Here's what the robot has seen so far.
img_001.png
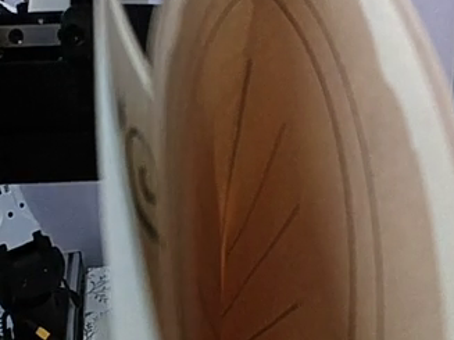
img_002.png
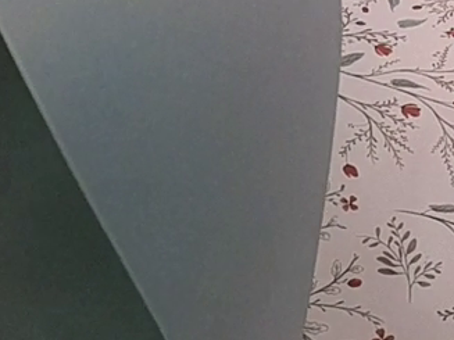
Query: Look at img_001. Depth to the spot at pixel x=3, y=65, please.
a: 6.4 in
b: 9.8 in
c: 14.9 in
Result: a
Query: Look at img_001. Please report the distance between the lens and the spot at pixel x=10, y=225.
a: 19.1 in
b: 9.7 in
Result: a
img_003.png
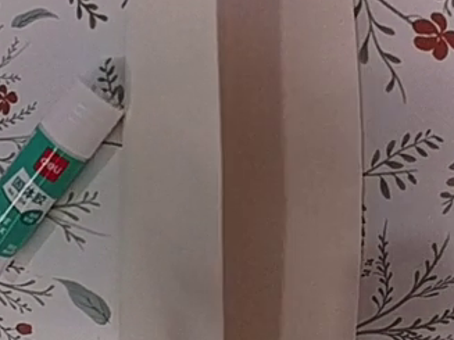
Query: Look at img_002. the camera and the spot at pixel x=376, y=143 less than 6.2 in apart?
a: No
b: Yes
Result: a
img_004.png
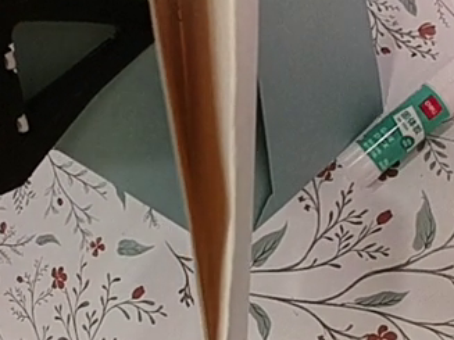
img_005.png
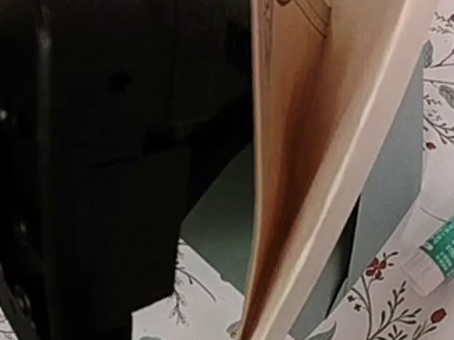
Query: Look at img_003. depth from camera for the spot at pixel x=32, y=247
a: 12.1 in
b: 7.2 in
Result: b
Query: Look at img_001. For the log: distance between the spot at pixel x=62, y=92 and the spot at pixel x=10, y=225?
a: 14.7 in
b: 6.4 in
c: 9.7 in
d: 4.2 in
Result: a
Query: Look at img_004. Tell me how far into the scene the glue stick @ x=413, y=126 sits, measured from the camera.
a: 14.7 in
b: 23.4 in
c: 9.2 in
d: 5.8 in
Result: c
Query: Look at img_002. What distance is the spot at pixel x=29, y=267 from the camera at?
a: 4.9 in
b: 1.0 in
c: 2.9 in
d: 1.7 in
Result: a
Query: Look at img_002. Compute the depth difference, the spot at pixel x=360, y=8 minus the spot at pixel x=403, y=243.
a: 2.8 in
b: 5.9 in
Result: b
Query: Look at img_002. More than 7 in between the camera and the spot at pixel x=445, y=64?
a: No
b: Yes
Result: b
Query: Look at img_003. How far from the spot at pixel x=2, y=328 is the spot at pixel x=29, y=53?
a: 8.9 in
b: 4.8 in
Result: b
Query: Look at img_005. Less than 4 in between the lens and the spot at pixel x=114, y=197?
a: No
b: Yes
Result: b
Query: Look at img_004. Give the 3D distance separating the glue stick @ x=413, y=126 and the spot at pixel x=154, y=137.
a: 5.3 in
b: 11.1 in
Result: a
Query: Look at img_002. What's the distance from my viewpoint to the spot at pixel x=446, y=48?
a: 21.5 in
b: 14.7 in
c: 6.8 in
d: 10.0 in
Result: b
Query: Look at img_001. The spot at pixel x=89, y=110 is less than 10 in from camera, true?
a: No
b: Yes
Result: b
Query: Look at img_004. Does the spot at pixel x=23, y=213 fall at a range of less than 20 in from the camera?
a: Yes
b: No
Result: a
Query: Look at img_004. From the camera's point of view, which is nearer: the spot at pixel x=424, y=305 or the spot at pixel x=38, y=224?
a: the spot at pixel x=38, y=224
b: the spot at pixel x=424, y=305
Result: b
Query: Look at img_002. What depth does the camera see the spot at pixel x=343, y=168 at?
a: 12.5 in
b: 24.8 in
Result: a
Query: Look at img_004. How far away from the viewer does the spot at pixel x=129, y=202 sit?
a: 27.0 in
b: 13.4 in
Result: b
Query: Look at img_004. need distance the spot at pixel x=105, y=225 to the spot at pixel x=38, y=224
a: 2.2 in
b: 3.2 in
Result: b
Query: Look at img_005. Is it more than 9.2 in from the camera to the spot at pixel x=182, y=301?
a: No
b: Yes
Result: b
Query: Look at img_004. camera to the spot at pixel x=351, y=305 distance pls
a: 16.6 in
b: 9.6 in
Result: b
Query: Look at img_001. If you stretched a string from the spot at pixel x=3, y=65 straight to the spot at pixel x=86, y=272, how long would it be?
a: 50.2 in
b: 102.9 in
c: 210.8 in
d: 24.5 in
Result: d
